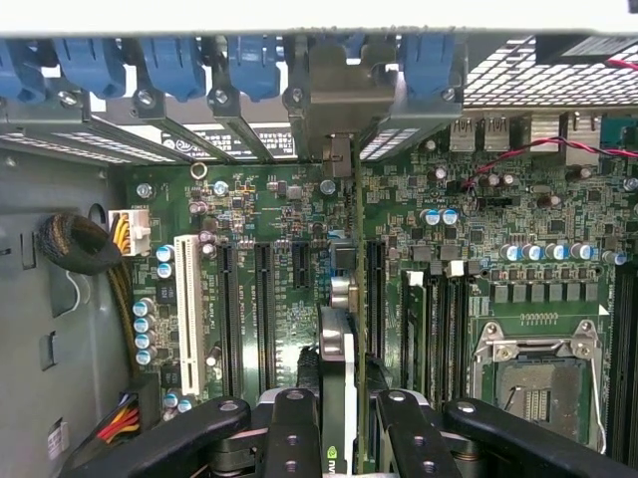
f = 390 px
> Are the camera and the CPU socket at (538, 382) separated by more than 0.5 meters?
no
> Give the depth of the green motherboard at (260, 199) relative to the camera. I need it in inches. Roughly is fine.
8 inches, roughly.
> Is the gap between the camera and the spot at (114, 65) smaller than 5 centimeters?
no
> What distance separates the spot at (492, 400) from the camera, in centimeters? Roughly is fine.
Looks like 23 centimeters.
